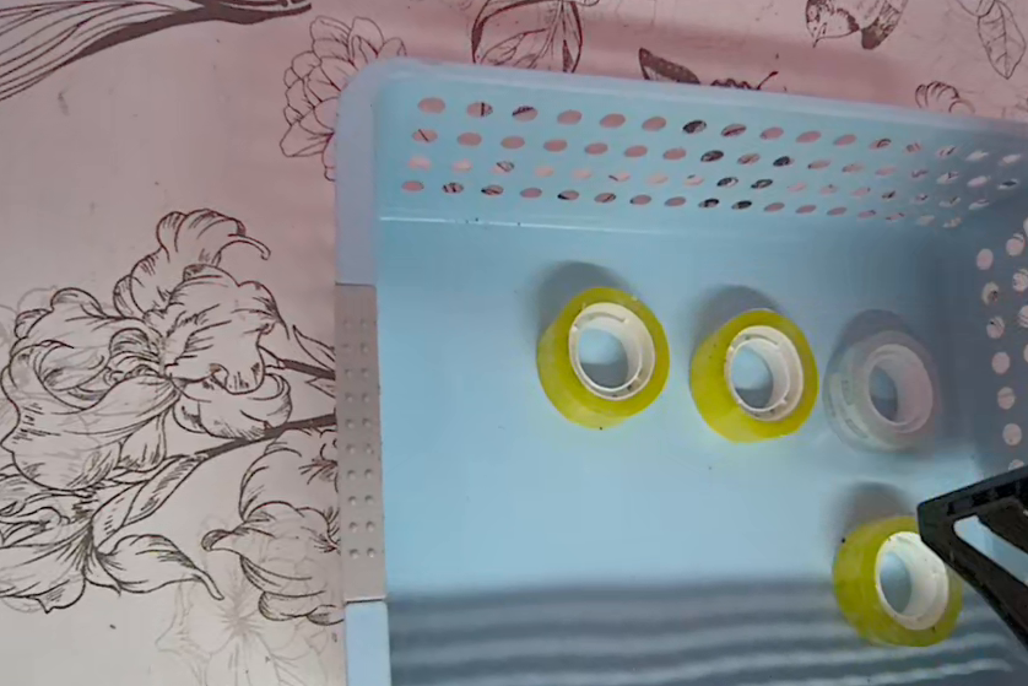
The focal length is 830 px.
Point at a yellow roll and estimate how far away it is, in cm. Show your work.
Position in the image: (601, 312)
Edge pixels: (561, 412), (646, 307)
Apparent span = sqrt((646 - 561)^2 + (412 - 307)^2) = 135 px
Real span: about 5.1 cm
Depth = focal length * real span / apparent span = 830 * 5.1 / 135 = 31.4 cm
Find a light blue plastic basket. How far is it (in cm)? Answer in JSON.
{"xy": [618, 685], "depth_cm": 30.7}
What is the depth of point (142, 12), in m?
0.304
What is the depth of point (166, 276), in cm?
29.1
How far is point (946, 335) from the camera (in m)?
0.372
